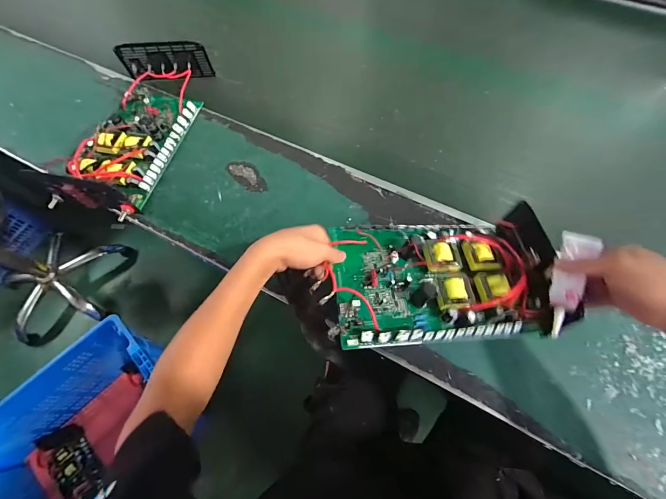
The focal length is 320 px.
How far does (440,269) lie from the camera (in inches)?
17.65

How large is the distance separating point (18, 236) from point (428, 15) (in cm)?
179.5

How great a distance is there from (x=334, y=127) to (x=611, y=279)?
83.0 cm

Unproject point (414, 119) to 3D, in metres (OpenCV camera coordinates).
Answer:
(0.216, -0.345, 0.834)

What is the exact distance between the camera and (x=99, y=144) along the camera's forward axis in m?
0.629

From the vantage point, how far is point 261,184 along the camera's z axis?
620mm

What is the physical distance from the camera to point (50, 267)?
127.0 centimetres

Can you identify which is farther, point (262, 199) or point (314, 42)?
point (314, 42)

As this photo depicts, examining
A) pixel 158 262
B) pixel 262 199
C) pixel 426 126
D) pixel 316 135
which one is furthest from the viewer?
pixel 158 262

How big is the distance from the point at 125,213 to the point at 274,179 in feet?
0.927

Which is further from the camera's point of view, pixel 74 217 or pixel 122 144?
pixel 74 217

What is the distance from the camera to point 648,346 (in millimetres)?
429

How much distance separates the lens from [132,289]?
1399 mm

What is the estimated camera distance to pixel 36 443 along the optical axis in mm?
1050

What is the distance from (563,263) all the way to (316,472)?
24.63 inches

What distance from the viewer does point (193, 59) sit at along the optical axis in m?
0.704

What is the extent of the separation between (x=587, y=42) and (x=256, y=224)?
0.571 m

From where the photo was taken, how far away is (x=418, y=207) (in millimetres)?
585

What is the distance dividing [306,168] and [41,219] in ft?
5.021

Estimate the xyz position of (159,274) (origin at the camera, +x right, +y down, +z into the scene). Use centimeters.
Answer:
(-78.4, 11.3, 144.0)

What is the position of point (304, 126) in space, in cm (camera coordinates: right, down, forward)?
(-9.2, -40.8, 104.4)

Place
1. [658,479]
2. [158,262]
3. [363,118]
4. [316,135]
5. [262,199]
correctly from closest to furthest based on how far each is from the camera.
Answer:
[658,479], [262,199], [363,118], [316,135], [158,262]

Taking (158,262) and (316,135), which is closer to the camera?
(316,135)
